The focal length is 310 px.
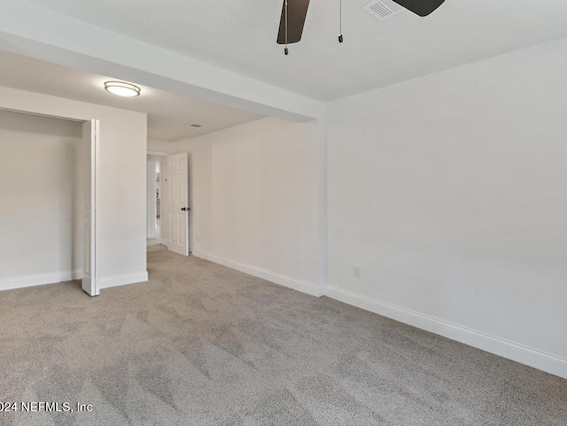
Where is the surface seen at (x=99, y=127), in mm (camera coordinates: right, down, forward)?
(-2300, -1071, 4028)

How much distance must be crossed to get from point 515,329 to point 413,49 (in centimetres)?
231

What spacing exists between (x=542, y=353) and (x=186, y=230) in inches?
223

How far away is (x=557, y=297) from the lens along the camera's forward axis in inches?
85.7

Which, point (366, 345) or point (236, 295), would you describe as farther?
point (236, 295)

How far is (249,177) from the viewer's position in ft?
16.0

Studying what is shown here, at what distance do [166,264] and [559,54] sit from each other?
5.62m

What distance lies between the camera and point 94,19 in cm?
208

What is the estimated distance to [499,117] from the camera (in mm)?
2415

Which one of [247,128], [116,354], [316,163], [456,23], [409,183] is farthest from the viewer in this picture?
[247,128]

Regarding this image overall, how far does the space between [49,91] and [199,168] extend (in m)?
2.73

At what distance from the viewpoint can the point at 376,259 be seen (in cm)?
335

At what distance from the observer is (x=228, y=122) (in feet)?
16.0

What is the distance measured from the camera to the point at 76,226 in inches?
184

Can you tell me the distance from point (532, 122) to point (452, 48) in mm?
811

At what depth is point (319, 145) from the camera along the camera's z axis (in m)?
3.81

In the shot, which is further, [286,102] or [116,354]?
[286,102]

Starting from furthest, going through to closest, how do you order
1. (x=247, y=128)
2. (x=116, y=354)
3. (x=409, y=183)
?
1. (x=247, y=128)
2. (x=409, y=183)
3. (x=116, y=354)

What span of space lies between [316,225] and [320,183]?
0.53m

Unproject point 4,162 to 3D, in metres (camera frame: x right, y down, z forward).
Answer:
(-3.55, -0.65, 4.16)

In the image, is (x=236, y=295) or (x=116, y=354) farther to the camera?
(x=236, y=295)

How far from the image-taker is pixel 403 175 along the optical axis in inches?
121

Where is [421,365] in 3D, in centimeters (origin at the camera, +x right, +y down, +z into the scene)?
(104, 115, 231)
